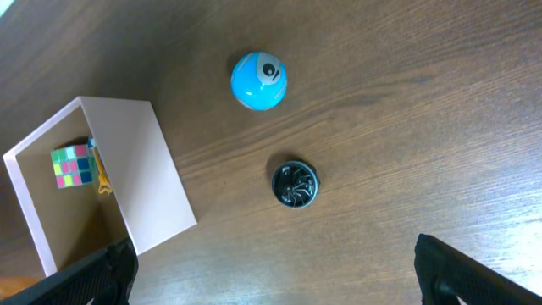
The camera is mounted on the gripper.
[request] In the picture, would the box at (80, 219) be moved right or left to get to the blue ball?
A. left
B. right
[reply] B
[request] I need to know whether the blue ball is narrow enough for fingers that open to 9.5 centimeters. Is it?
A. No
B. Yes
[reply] B
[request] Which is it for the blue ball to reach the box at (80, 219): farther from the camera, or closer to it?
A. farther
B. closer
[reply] A
